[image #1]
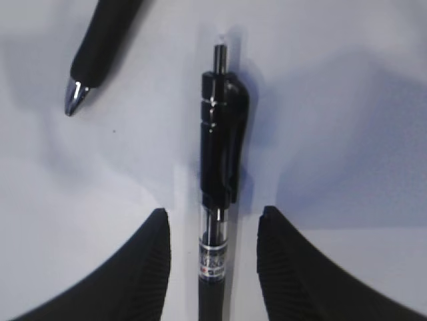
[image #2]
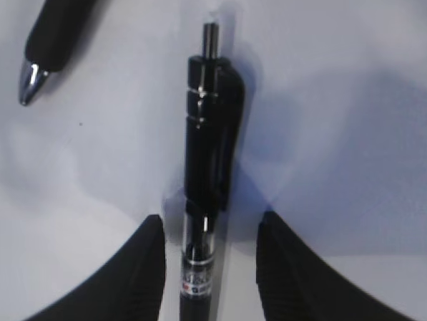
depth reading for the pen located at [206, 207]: 10.8 cm
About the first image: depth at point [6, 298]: 19.3 cm
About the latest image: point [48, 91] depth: 11.1 cm
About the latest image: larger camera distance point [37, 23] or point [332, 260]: point [332, 260]
